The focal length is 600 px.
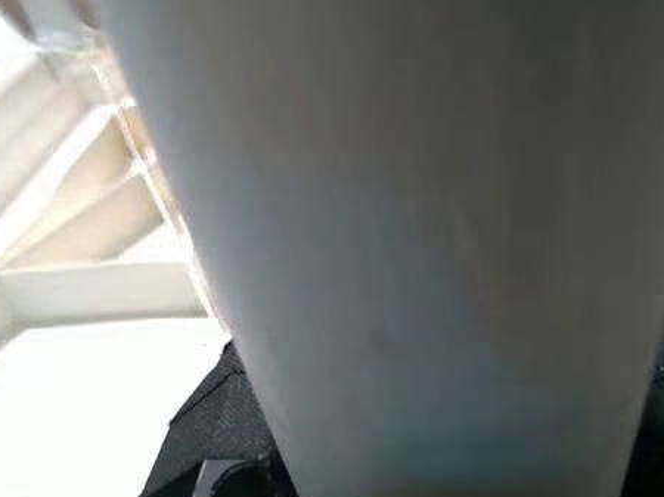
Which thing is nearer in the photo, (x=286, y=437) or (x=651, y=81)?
(x=651, y=81)

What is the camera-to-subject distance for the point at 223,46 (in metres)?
0.039

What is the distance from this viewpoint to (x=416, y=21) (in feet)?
0.114

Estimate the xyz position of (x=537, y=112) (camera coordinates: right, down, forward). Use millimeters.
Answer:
(13, -9, 37)

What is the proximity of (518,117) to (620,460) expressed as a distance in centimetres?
3.8

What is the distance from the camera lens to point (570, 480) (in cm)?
5.3

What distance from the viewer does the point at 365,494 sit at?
2.21 inches

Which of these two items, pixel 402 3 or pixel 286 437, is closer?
pixel 402 3

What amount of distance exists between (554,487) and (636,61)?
0.038m

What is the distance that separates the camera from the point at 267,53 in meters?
0.038

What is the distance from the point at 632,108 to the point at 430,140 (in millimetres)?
14

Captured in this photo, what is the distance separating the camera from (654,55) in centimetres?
3.7

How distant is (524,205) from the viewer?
1.61 inches

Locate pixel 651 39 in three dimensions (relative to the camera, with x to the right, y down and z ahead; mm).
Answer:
(21, -14, 36)

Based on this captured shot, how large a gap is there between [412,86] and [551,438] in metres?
0.033

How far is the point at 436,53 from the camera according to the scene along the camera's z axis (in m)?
0.036

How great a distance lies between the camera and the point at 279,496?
0.064m

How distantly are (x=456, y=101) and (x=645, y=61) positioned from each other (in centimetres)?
1.3

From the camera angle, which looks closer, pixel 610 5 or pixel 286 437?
pixel 610 5

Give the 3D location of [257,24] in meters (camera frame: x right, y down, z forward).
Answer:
(-0.005, -0.014, 0.037)
